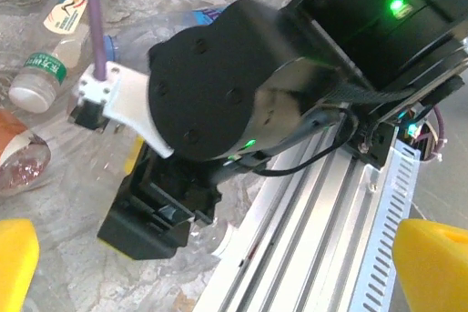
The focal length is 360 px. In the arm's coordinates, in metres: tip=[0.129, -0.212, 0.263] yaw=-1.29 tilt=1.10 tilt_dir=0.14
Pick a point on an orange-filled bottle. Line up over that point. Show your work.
Orange-filled bottle: at (5, 156)
Where the gripper would land: below the picture
Offset right in the picture ≈ -0.116 m
Offset up in the picture ≈ 0.102 m
Picture right, in the arm's axes = (cos(yaw), sin(yaw)) = (cos(-1.29), sin(-1.29)) = (0.277, -0.961)
Picture up, in the arm's axes = (-sin(yaw), cos(yaw)) = (0.961, 0.277)
Move = offset right × picture right + offset up × picture up = -0.116 × (0.277, -0.961) + 0.102 × (0.961, 0.277) = (0.066, 0.140) m
Target = tip + move = (0.129, -0.212) + (0.066, 0.140) = (0.195, -0.072) m
Length of the move = √(0.066² + 0.140²) = 0.155 m
Lined up before the move (within 0.02 m)? 0.155 ≥ 0.02, so no
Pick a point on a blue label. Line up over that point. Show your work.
Blue label: at (201, 18)
Where the gripper would land: below the picture
Offset right in the picture ≈ 0.034 m
Offset up in the picture ≈ 0.303 m
Picture right, in the arm's axes = (cos(yaw), sin(yaw)) = (cos(-1.29), sin(-1.29)) = (0.277, -0.961)
Picture up, in the arm's axes = (-sin(yaw), cos(yaw)) = (0.961, 0.277)
Move = offset right × picture right + offset up × picture up = 0.034 × (0.277, -0.961) + 0.303 × (0.961, 0.277) = (0.301, 0.051) m
Target = tip + move = (0.129, -0.212) + (0.301, 0.051) = (0.430, -0.161) m
Length of the move = √(0.301² + 0.051²) = 0.305 m
Lined up before the move (within 0.02 m)? 0.305 ≥ 0.02, so no
